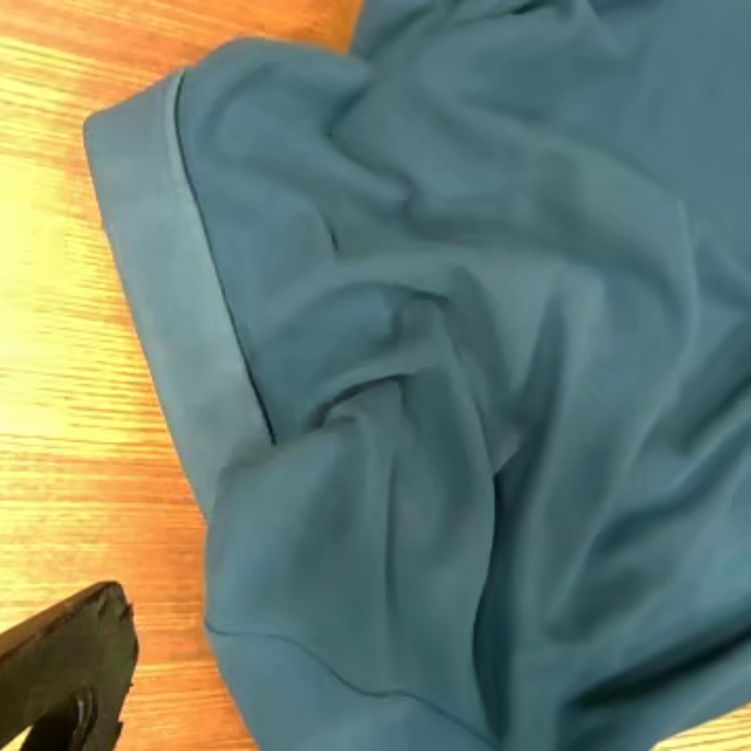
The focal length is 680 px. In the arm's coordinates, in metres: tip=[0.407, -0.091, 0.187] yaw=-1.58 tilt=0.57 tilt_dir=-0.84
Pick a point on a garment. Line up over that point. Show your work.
Garment: at (593, 268)
Where the gripper would land: (255, 425)
Gap right in the image ~ 0.145 m
Gap up in the image ~ 0.065 m
Image right, in the arm's axes = (cos(yaw), sin(yaw)) = (cos(-1.58), sin(-1.58)) = (-0.009, -1.000)
Image up, in the arm's axes = (-sin(yaw), cos(yaw)) = (1.000, -0.009)
Move = gap right * image right + gap up * image up = 0.145 * (-0.009, -1.000) + 0.065 * (1.000, -0.009) = (0.064, -0.146) m
Goal = tip + move = (0.407, -0.091) + (0.064, -0.146) = (0.471, -0.237) m
Length of the move = sqrt(0.064**2 + (-0.146)**2) = 0.159 m
Lined up before moving (within 0.02 m)? 0.159 >= 0.02, so no
